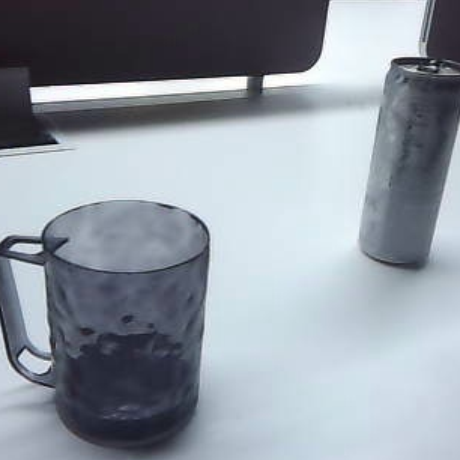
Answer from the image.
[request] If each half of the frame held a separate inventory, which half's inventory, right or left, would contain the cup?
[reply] left
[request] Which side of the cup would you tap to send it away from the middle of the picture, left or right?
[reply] right
